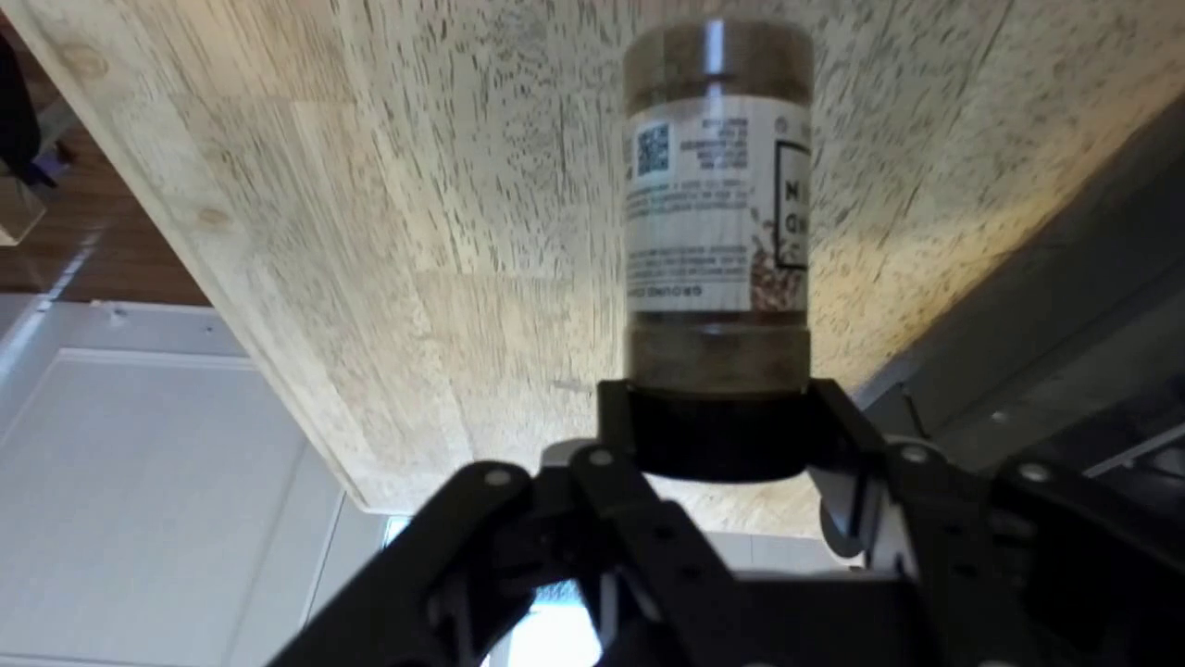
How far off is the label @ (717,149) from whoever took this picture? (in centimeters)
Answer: 14.4 centimeters
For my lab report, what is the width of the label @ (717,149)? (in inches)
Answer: 1.6 inches
